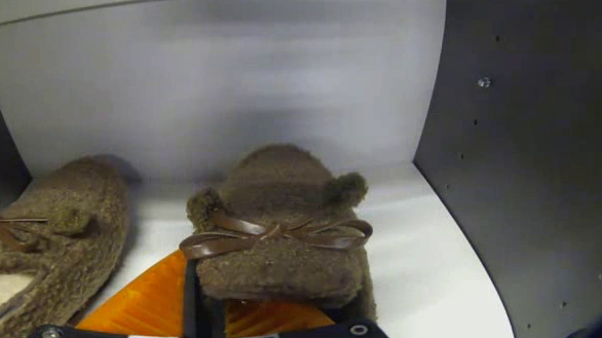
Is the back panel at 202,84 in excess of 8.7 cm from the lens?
Yes
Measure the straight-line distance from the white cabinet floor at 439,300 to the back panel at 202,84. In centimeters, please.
Approximately 21.1 cm
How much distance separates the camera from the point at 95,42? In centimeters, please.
Approximately 16.3 cm
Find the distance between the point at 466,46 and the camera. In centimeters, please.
Approximately 18.1 cm
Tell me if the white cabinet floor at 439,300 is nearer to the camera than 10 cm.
No
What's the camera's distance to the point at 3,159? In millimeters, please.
Approximately 189 mm
